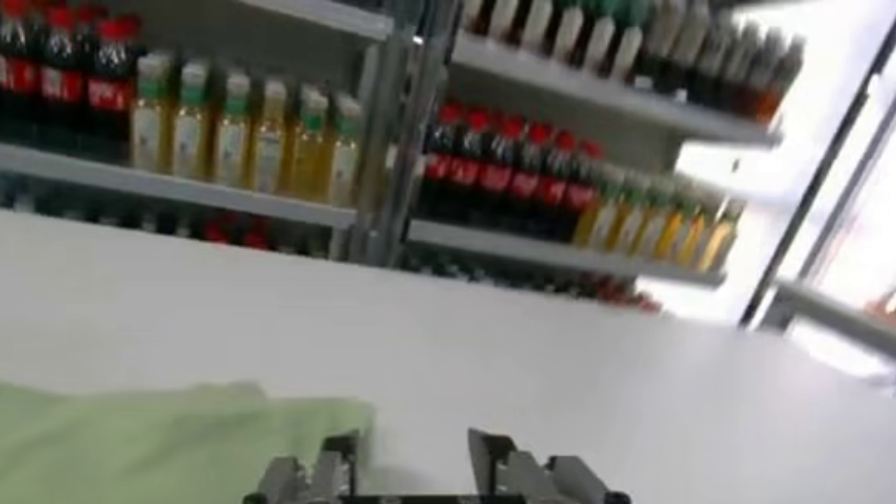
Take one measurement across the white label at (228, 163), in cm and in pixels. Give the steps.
Real size ≈ 11.3 cm
Edges: (226, 185), (233, 124)
Size in the image = sqrt((233 - 226)^2 + (185 - 124)^2) = 61 px
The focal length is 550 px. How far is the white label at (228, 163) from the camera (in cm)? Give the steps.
Distance = focal length * real size / size in the image = 550 * 11.3 / 61 = 101.9 cm
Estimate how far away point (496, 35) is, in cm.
108.2
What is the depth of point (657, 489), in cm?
35.8
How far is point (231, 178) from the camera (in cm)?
104.5
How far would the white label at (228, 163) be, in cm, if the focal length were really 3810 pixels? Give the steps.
Distance = focal length * real size / size in the image = 3810 * 11.3 / 61 = 705.8 cm
